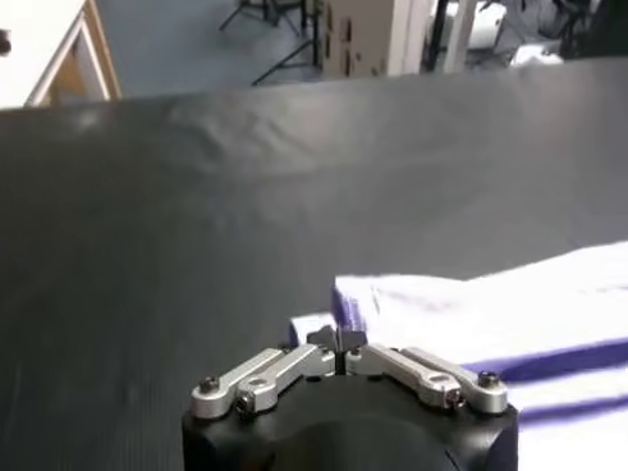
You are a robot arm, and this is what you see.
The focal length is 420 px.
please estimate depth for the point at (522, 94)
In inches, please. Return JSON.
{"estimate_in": 20.8}

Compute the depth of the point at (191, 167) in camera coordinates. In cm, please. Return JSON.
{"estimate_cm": 40.9}

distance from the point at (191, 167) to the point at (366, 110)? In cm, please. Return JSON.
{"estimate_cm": 21.4}

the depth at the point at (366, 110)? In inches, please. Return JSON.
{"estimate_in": 19.3}

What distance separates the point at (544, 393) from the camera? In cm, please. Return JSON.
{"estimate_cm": 25.2}

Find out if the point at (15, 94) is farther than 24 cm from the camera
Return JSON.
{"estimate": true}

